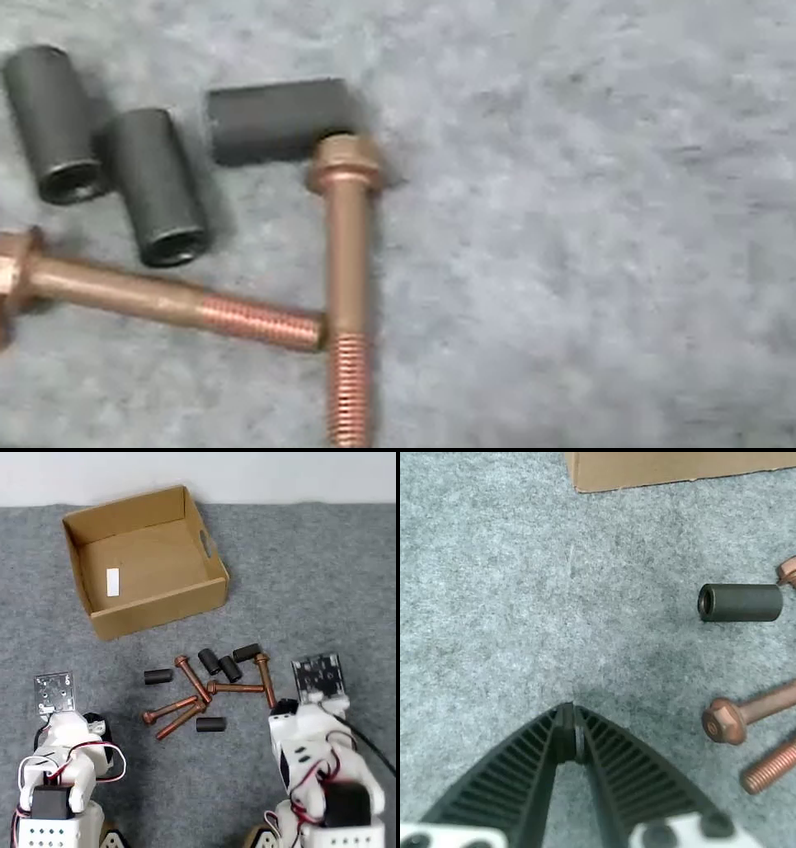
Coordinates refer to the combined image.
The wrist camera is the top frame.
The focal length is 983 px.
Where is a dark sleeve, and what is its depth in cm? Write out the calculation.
Location: (276, 123)
Edge pixels: (281, 84), (288, 161)
Size in the image = √((288 − 281)² + (161 − 84)²) = 77 px
Physical size ≈ 1.8 cm
Distance = focal length × physical size / size in the image = 983 × 1.8 / 77 = 23.0 cm
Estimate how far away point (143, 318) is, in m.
0.223
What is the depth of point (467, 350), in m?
0.235
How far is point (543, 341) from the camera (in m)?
0.238
